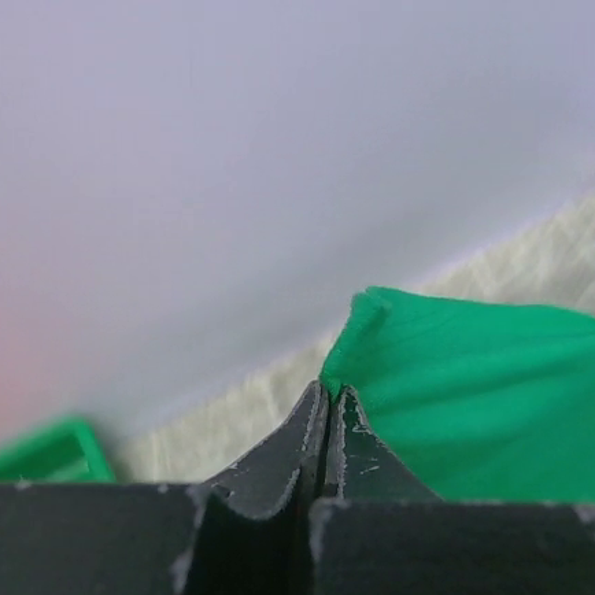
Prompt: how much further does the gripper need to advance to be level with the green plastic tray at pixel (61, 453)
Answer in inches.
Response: 4.6

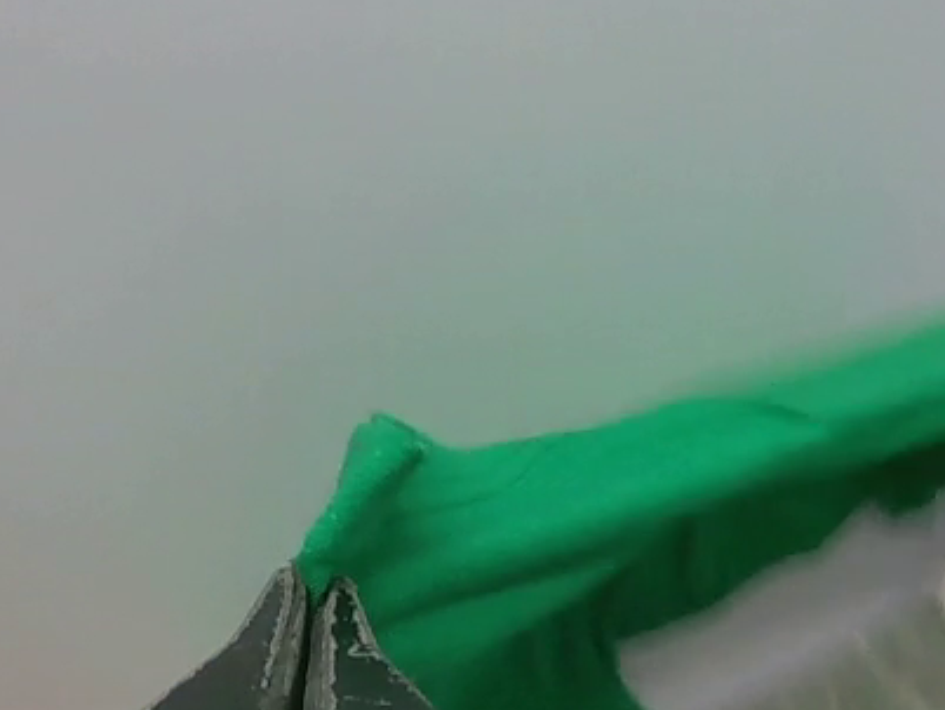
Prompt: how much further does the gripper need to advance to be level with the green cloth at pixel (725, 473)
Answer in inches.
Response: 1.8

